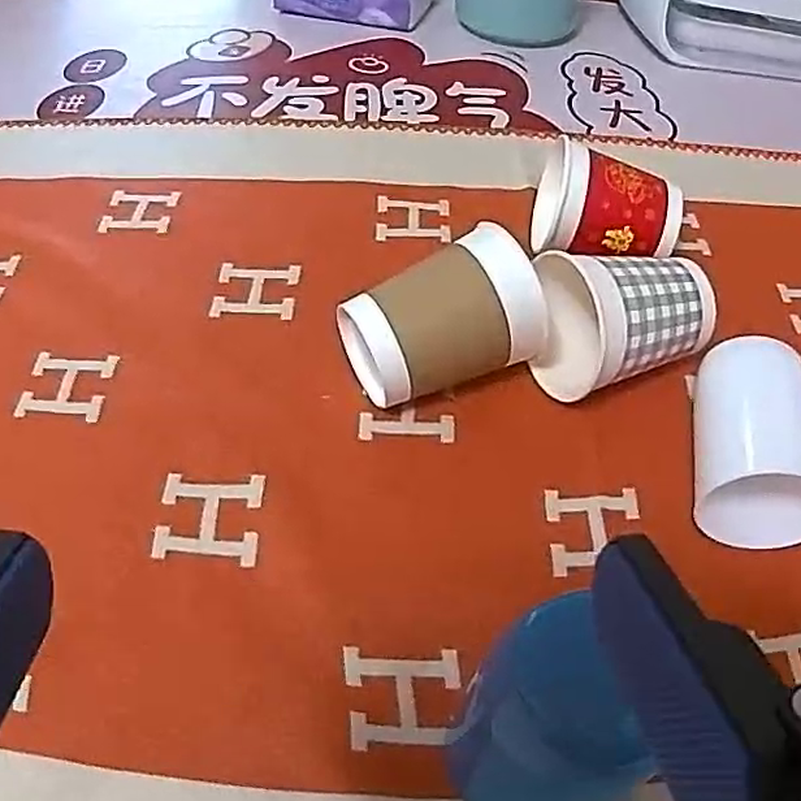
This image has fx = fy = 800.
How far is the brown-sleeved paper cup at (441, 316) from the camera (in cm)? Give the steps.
Physical size ≈ 6.0 cm
Edges: (417, 264), (471, 378)
Size in the image = sqrt((471 - 417)^2 + (378 - 264)^2) = 126 px
Distance = focal length * physical size / size in the image = 800 * 6.0 / 126 = 38.1 cm
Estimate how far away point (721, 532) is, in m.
0.332
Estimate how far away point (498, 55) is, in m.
0.692
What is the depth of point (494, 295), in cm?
36.8
